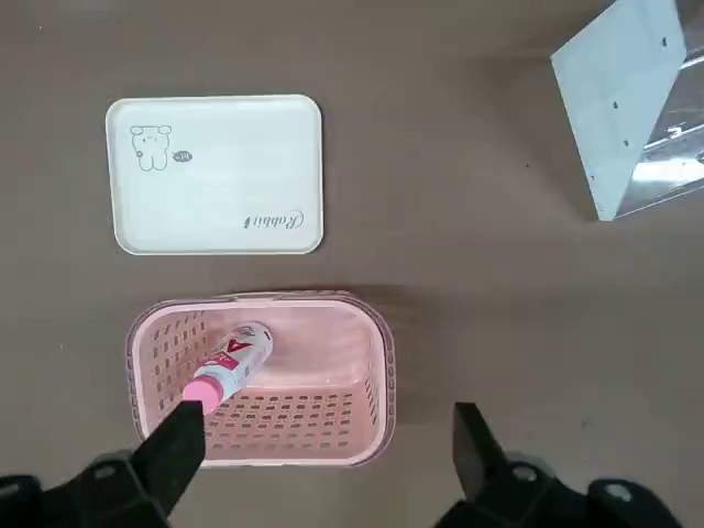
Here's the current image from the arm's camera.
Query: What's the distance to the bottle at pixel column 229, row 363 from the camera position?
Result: ~493 mm.
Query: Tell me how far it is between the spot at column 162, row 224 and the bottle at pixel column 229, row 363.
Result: ~258 mm.
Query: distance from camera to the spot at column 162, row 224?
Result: ~625 mm.
